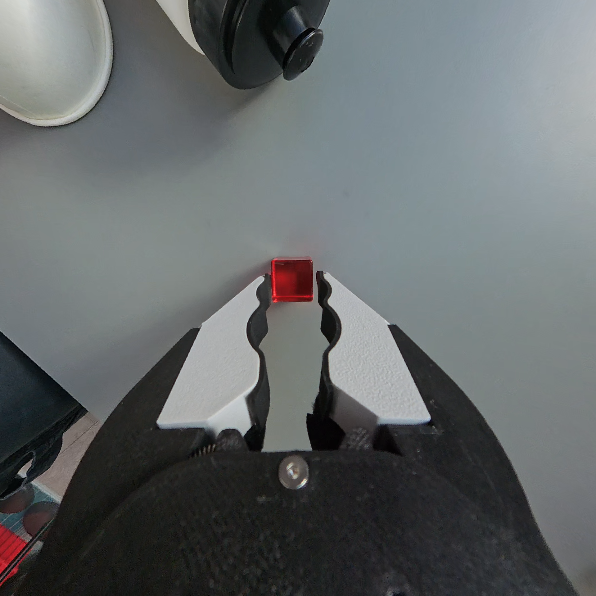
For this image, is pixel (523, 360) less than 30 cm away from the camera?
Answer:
yes
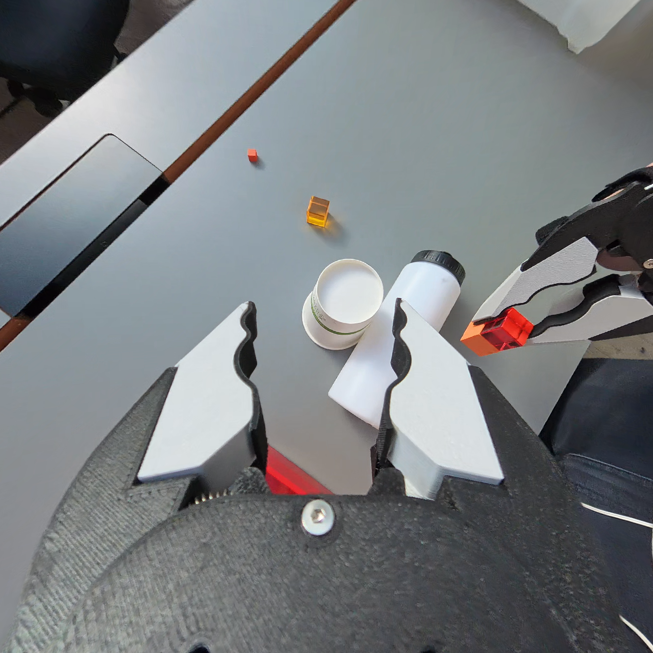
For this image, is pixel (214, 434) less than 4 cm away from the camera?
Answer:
no
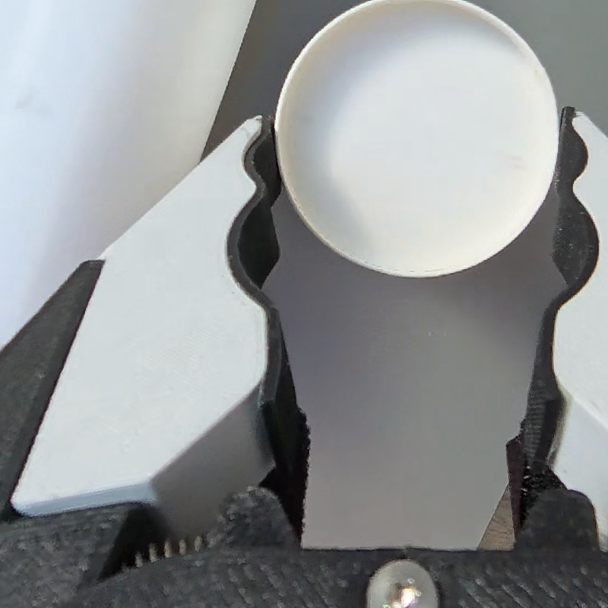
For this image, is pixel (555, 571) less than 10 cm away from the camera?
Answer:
yes
